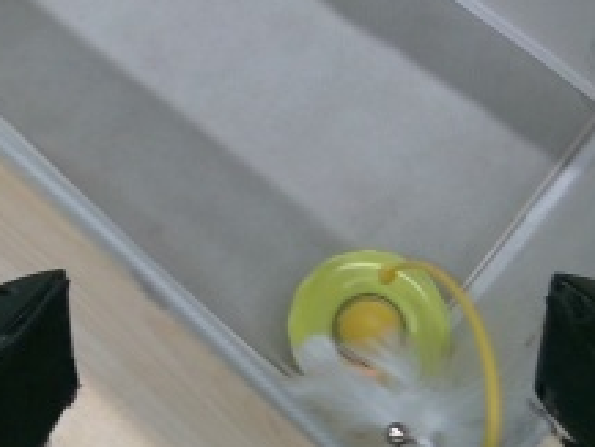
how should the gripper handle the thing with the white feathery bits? grip it gently by a firm part and avoid pulling on the feathery bits.
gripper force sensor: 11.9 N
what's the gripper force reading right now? 11.9 N
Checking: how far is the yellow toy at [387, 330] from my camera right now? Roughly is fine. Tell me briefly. Its depth is about 0.34 m.
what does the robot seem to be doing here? it seems to be reaching into a grey bin to pick up or put down a toy-like object.
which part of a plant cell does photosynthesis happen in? the chloroplasts
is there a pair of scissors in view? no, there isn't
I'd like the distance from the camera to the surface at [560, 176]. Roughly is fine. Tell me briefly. It's 0.39 m away.
